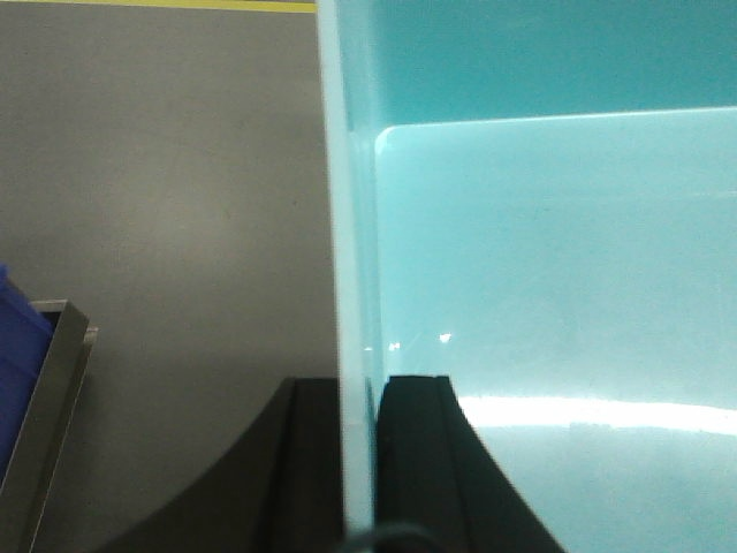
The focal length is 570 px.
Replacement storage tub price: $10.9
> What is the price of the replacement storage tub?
The replacement storage tub costs $10.9.
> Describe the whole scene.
The camera looks down at the wall of an empty-looking teal plastic bin, with dark gripper fingers on either side of its rim. To the left is a grey floor, with a yellow strip at the top and part of a dark blue object beside a metal edge.
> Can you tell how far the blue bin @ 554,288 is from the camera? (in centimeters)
about 19.9 cm
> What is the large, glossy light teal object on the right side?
A plastic bin
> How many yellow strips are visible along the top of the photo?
There is one yellow strip.
